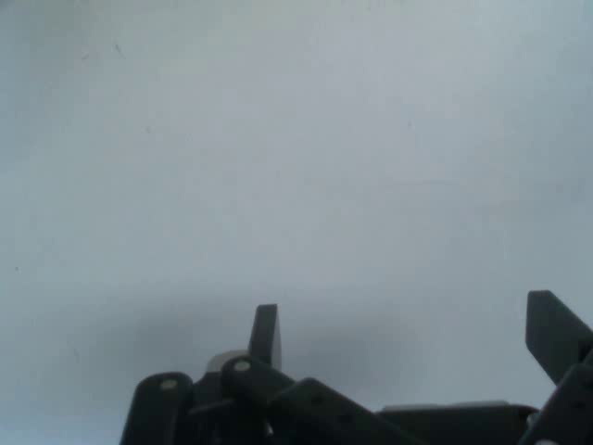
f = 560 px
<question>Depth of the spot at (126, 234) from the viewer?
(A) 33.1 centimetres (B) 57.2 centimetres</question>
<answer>(A) 33.1 centimetres</answer>
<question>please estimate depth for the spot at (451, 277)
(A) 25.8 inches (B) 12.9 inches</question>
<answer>(B) 12.9 inches</answer>
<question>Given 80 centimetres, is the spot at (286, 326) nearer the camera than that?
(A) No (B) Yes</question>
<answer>(B) Yes</answer>
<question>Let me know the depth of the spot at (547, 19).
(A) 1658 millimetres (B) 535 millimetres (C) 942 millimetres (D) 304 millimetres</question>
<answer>(D) 304 millimetres</answer>
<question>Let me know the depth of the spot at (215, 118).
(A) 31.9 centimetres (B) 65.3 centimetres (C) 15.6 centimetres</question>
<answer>(A) 31.9 centimetres</answer>
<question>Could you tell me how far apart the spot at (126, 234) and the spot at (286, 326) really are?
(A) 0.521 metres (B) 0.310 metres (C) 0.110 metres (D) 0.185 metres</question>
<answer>(C) 0.110 metres</answer>
